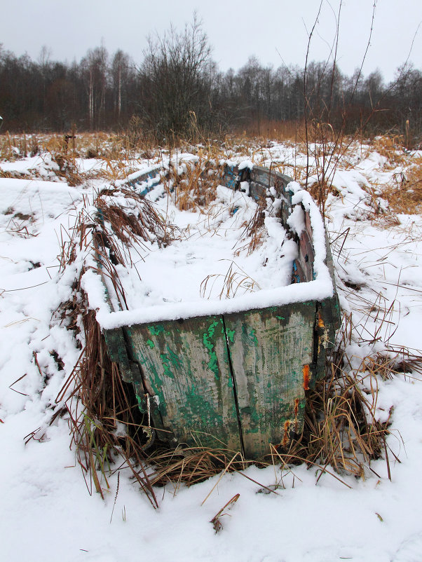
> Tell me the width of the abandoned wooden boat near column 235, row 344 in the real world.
About 1.05 meters across.
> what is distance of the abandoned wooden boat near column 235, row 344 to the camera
1.45 meters or so.
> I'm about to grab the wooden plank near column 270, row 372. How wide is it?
Somewhere near 0.29 meters.
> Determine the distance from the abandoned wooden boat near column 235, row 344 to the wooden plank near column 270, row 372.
About 0.19 meters.
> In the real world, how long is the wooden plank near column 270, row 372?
Around 0.56 meters long.
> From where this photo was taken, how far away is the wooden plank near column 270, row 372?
1.52 meters.
